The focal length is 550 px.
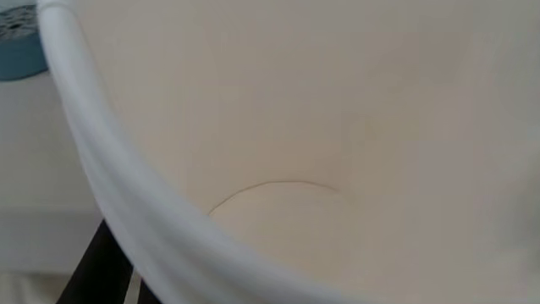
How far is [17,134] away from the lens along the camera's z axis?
0.59m

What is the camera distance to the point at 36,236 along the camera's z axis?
0.51m

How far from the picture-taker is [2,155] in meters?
0.56

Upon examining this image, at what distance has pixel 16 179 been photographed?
1.707 ft

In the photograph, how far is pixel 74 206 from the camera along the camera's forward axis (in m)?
0.48

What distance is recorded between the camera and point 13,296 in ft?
2.70
